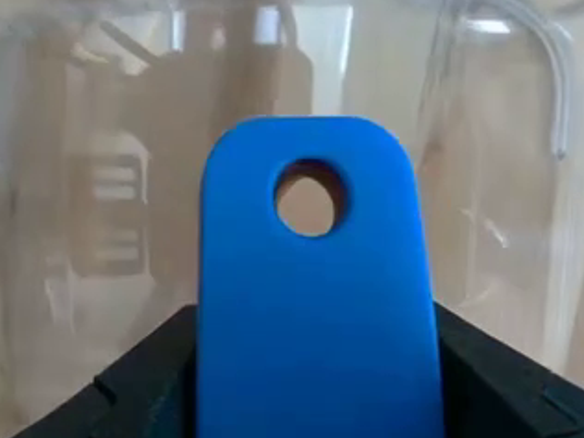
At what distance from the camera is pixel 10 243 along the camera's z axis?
15.5 centimetres

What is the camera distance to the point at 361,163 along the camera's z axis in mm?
86

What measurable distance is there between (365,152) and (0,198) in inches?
4.31

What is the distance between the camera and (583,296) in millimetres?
171

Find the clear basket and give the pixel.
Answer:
(89, 113)

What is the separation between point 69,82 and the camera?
148 mm

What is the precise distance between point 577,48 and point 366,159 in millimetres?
100

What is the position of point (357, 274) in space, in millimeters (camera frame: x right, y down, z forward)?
(9, 7, 81)

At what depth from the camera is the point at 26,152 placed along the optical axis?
15.1 cm

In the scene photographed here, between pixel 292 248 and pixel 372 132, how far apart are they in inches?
0.83

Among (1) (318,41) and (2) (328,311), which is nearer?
(2) (328,311)

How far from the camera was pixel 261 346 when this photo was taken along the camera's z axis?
76 millimetres

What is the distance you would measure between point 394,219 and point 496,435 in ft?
0.098

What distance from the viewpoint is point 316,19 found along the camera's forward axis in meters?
0.151

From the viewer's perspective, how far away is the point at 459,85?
157 millimetres

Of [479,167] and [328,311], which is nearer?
[328,311]

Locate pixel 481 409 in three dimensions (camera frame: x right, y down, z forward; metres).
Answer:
(0.024, 0.024, 0.077)

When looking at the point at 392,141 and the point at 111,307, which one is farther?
the point at 111,307

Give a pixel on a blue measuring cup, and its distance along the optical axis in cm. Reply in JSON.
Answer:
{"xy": [313, 263], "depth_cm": 8.1}
